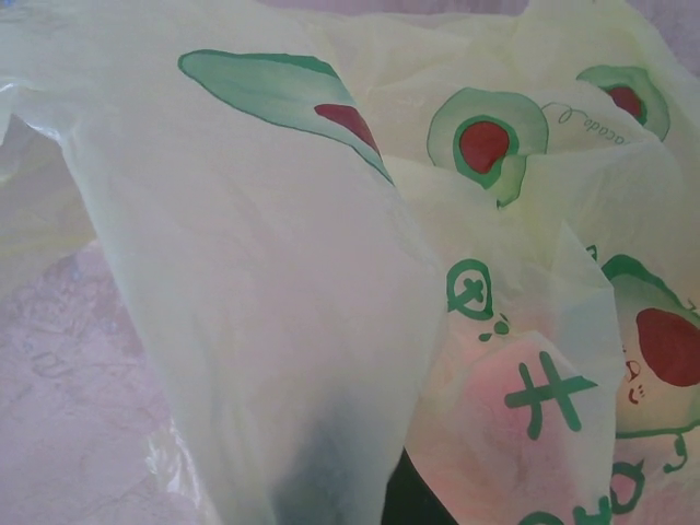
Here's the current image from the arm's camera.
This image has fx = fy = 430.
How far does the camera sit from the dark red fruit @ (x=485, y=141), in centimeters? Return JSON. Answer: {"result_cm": 23.0}
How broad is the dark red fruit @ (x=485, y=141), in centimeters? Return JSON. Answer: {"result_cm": 2.5}
